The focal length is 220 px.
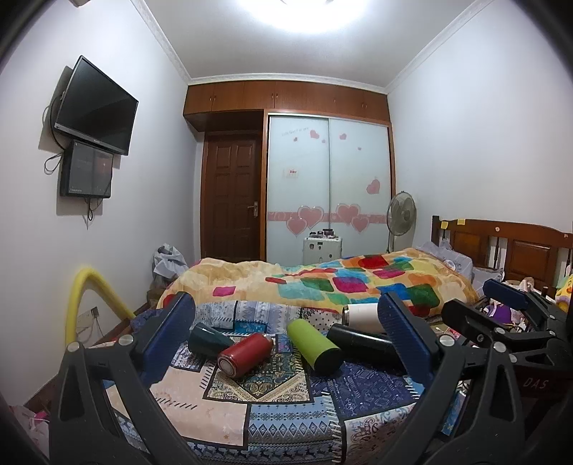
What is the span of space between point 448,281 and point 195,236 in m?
2.929

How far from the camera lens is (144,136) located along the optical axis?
4.766ft

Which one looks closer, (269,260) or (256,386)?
(256,386)

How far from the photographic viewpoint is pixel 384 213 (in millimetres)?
2410

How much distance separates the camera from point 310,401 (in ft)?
0.913

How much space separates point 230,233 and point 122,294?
6.008 feet

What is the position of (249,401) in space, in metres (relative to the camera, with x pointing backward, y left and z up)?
(-0.276, 0.063, -0.281)

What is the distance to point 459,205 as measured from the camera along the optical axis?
1312 millimetres

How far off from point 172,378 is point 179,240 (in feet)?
7.625

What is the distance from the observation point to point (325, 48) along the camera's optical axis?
160.7 cm

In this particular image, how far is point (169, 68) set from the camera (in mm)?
1568

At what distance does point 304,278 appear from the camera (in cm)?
98.0

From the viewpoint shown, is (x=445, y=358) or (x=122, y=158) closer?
(x=445, y=358)

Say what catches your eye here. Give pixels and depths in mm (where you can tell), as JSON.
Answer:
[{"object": "patchwork blanket", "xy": [279, 421]}, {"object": "coloured quilt", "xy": [358, 282], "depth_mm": 1013}]

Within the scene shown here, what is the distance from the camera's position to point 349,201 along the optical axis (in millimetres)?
2384

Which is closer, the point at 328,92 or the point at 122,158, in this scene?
the point at 122,158

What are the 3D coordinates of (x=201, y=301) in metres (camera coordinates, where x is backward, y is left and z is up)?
(-0.766, 0.328, -0.271)

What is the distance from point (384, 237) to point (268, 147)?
168.7 centimetres
